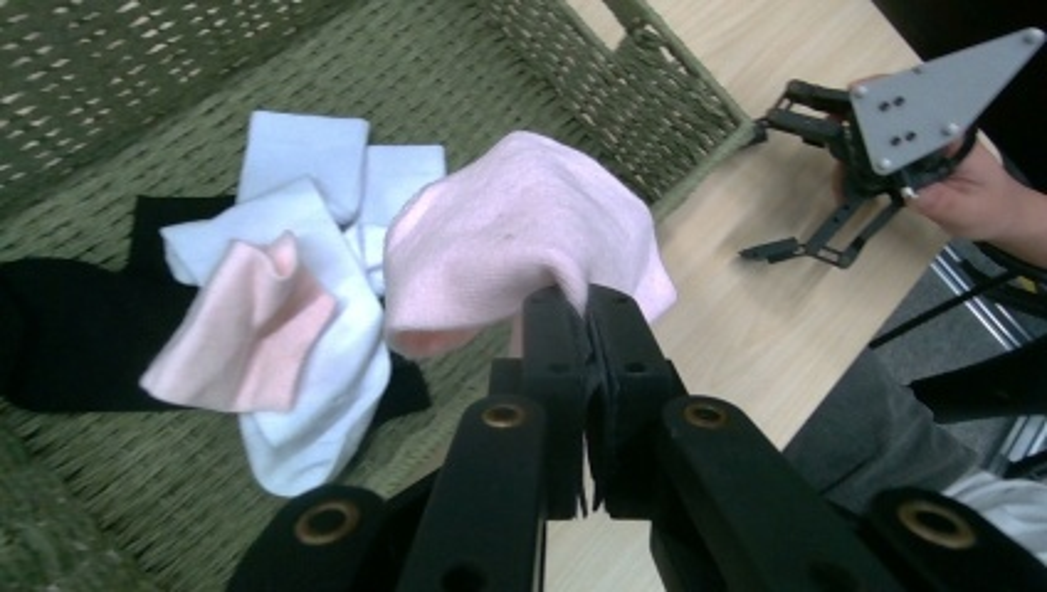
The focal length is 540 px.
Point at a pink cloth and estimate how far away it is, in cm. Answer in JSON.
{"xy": [230, 361], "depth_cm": 25.4}
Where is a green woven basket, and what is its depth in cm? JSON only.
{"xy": [139, 77], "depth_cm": 29.2}
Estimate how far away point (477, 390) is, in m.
0.33
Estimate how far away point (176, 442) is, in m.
0.29
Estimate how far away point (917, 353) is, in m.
1.19
